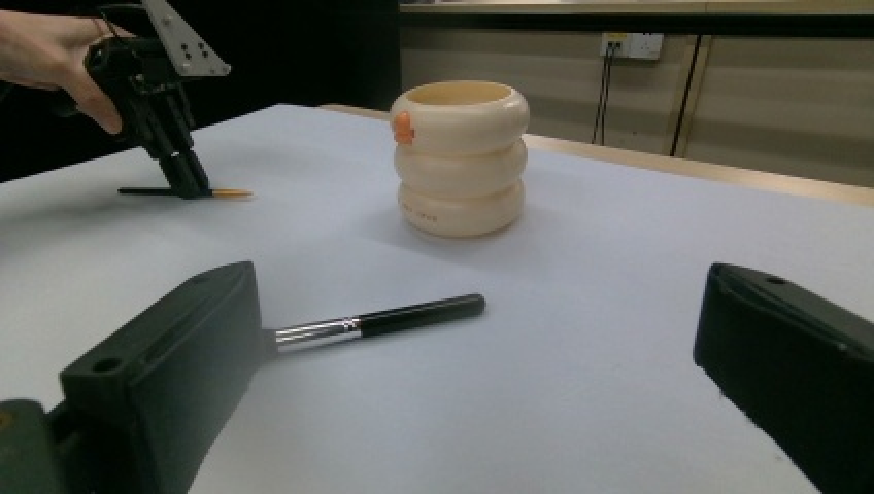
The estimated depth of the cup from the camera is 12 in.
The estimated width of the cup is 4 in.
